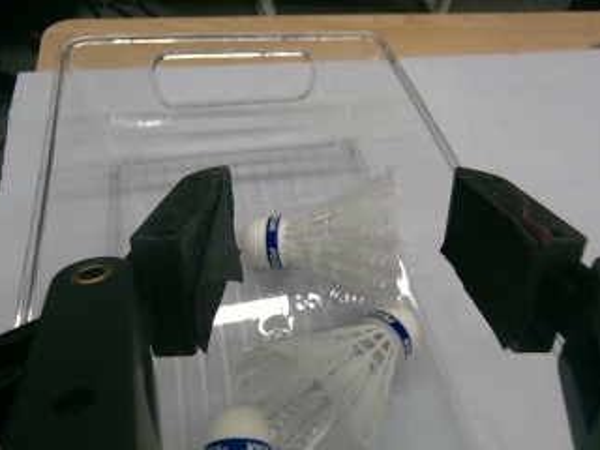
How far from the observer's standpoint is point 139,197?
9.34 inches

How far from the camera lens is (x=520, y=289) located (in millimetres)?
80

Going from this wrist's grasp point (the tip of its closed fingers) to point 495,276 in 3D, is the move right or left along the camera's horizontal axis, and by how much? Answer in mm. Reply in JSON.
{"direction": "right", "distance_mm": 33}

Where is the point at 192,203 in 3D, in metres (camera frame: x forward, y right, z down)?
(0.090, -0.023, -0.005)

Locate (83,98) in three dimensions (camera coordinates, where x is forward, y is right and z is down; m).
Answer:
(0.200, -0.103, -0.061)

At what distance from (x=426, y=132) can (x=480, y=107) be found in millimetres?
164

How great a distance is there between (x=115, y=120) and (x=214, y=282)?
8.14 inches

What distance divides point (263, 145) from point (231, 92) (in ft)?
0.183

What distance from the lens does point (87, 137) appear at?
0.205m

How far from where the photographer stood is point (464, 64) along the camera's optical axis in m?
0.345

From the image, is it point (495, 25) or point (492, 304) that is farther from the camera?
point (495, 25)

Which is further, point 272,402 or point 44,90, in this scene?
point 44,90

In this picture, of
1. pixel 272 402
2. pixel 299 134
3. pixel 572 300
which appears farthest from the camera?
pixel 299 134

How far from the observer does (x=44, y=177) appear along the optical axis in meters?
0.146

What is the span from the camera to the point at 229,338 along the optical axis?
196mm

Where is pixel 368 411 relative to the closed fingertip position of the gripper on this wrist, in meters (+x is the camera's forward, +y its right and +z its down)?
(0.040, 0.015, 0.073)

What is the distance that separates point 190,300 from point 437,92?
0.974 feet

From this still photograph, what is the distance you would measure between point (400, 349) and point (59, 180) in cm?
15.1

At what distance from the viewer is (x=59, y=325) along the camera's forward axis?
0.207 feet

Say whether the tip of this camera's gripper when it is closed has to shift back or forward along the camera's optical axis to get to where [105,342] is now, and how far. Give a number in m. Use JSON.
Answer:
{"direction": "back", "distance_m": 0.048}

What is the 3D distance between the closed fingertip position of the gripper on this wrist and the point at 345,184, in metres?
0.152

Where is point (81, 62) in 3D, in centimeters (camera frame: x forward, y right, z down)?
(19.4, -10.1, -7.5)

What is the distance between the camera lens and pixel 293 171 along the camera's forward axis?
25.9cm

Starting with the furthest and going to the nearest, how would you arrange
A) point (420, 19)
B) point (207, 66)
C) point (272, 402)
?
point (420, 19) → point (207, 66) → point (272, 402)

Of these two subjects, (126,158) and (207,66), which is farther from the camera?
(207,66)

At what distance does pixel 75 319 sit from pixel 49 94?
0.272m

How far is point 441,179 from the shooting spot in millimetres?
180
